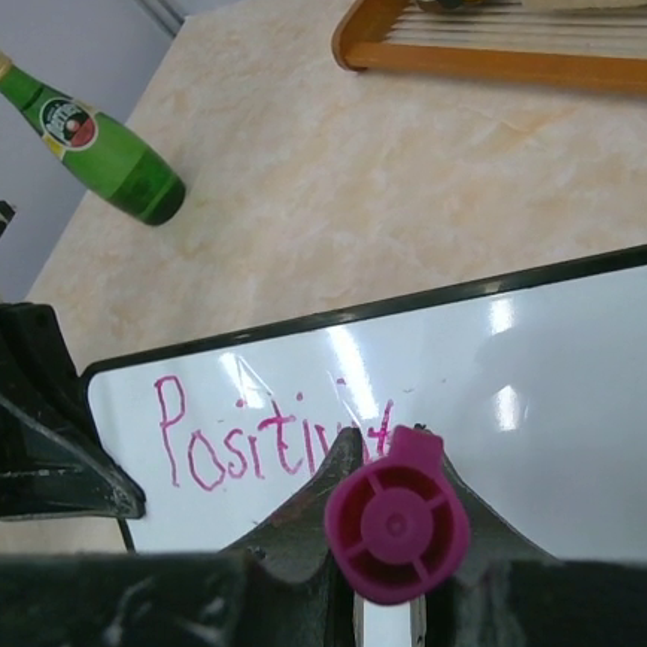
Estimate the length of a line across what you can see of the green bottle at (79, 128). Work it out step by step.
Real size: about 5.1 cm
Opposite edges: (59, 158), (93, 111)
Size in pixels = sqrt((93 - 59)^2 + (158 - 111)^2) = 58 px
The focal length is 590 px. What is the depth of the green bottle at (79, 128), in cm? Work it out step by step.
Depth = focal length * real size / size in pixels = 590 * 5.1 / 58 = 51.9 cm
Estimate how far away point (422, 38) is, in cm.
50.2
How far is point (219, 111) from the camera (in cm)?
63.0
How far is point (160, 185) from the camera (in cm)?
56.6
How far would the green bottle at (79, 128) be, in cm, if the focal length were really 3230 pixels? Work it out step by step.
Depth = focal length * real size / size in pixels = 3230 * 5.1 / 58 = 284.0 cm
